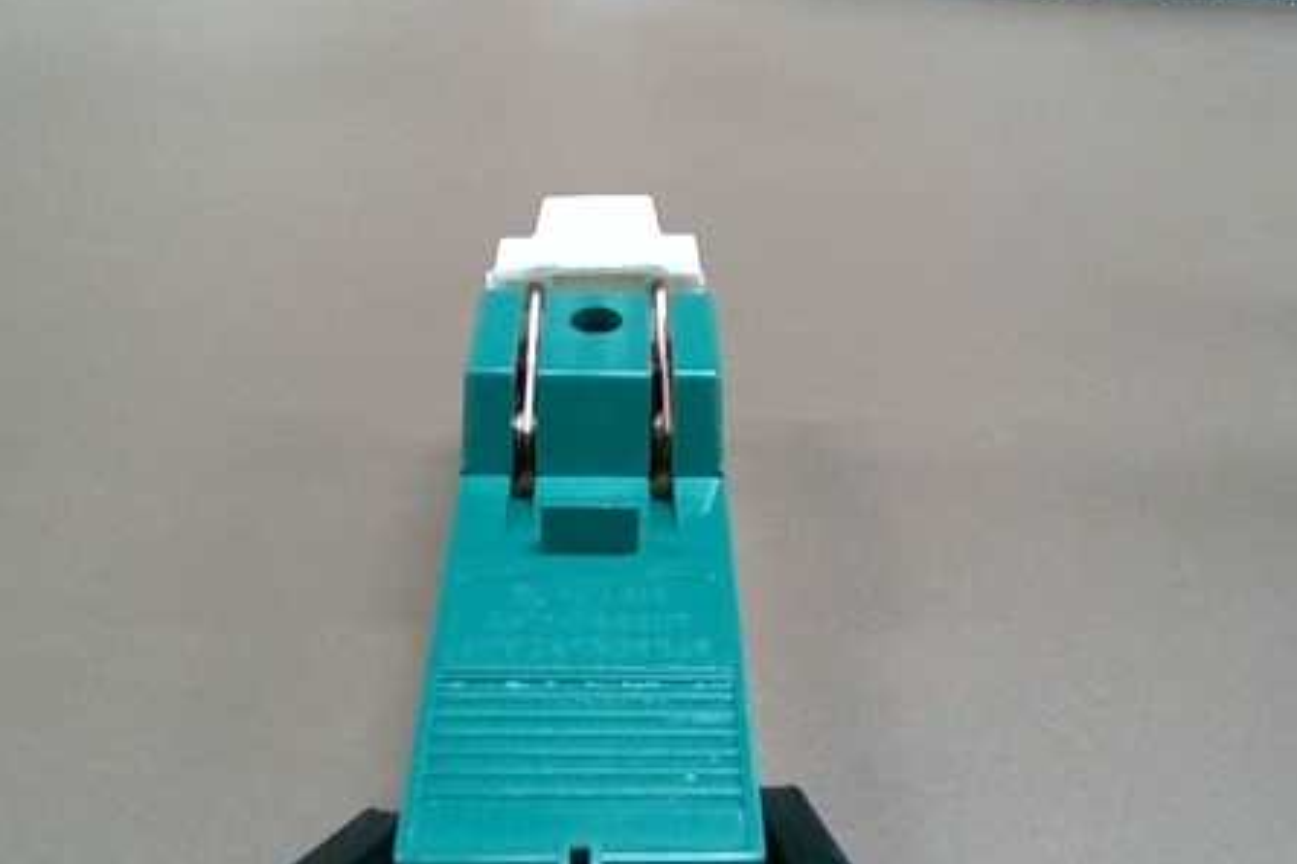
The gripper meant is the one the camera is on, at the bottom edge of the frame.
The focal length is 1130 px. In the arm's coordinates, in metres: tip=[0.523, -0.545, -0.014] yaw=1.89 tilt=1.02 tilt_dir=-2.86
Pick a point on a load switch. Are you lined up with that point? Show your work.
Load switch: at (591, 635)
Going straight down, the gripper lands at: (583, 840)
Offset right in the image ≈ 0.001 m
Offset up in the image ≈ 0.009 m
Image right, in the arm's axes = (cos(yaw), sin(yaw)) = (cos(1.89), sin(1.89)) = (-0.314, 0.949)
Image up, in the arm's axes = (-sin(yaw), cos(yaw)) = (-0.949, -0.314)
Move = offset right * image right + offset up * image up = 0.001 * (-0.314, 0.949) + 0.009 * (-0.949, -0.314) = (-0.009, -0.002) m
Target = tip + move = (0.523, -0.545) + (-0.009, -0.002) = (0.514, -0.547) m
Distance to move = sqrt((-0.009)^2 + (-0.002)^2) = 0.009 m
Lined up (within 0.02 m)? 0.009 < 0.02, so yes
